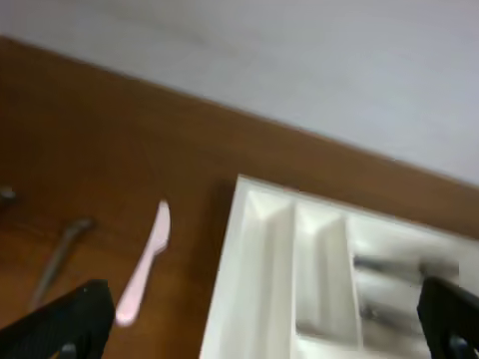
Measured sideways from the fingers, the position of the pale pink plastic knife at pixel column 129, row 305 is 15.7 cm to the left.
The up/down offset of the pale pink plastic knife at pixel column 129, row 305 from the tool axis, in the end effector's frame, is 21.4 cm down.
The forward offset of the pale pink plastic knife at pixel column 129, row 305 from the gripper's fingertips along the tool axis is 19.2 cm.
